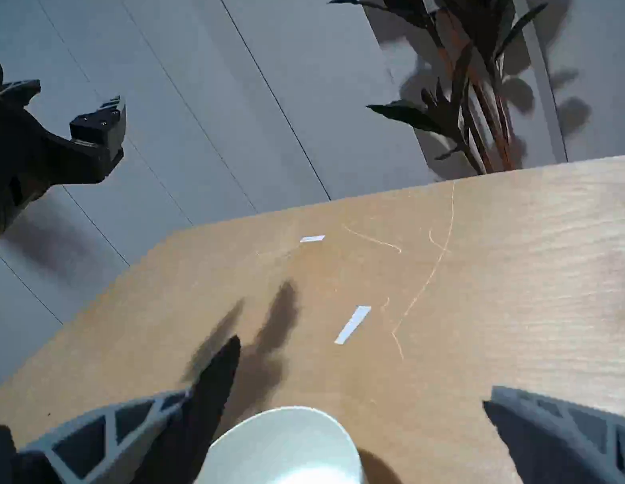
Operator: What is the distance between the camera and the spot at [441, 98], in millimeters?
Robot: About 1260 mm
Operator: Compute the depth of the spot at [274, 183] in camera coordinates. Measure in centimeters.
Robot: About 228.9 cm
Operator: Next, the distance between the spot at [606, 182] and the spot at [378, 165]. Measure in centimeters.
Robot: About 172.7 cm
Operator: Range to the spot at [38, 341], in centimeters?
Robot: About 160.4 cm
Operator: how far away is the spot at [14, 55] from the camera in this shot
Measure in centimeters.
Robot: About 162.1 cm
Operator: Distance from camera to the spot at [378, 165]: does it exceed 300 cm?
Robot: No
